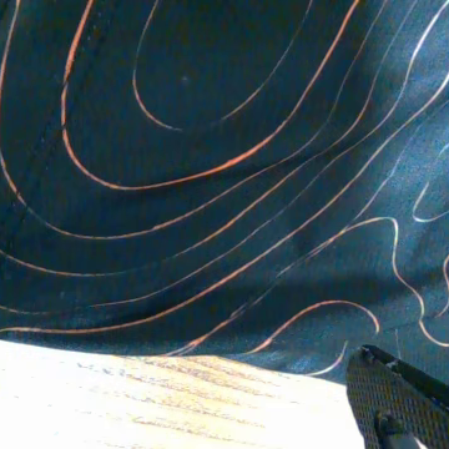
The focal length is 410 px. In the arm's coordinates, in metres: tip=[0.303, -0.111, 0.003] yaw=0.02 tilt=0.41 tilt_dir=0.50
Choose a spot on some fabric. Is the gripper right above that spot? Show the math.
Fabric: at (245, 181)
Spot straight below the gripper: (149, 342)
Gap right in the picture: about 0.028 m
Gap up in the picture: about 0.040 m
Picture right, in the arm's axes = (cos(yaw), sin(yaw)) = (cos(0.02), sin(0.02)) = (1.000, 0.020)
Picture up, in the arm's axes = (-sin(yaw), cos(yaw)) = (-0.020, 1.000)
Move = gap right * picture right + gap up * picture up = 0.028 * (1.000, 0.020) + 0.040 * (-0.020, 1.000) = (0.027, 0.041) m
Target = tip + move = (0.303, -0.111) + (0.027, 0.041) = (0.330, -0.070) m
Length of the move = sqrt(0.027^2 + 0.041^2) = 0.049 m
Lined up (within 0.02 m)? 0.049 >= 0.02, so no
